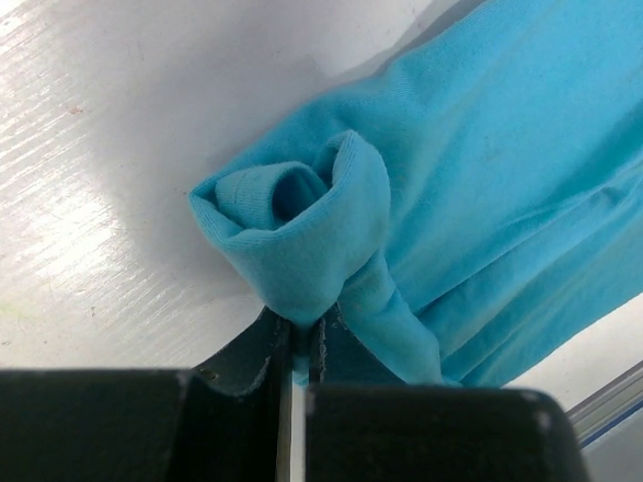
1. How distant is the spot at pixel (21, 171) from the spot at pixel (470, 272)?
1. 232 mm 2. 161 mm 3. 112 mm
2.
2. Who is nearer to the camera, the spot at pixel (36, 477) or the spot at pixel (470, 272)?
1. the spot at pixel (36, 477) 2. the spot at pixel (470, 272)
1.
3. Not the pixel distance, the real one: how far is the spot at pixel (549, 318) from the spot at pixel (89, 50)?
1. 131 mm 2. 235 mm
2.
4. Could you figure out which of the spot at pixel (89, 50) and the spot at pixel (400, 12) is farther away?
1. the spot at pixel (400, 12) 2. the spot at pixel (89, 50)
1.
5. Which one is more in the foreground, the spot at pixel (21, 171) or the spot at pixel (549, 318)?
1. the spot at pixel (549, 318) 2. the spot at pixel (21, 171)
2.
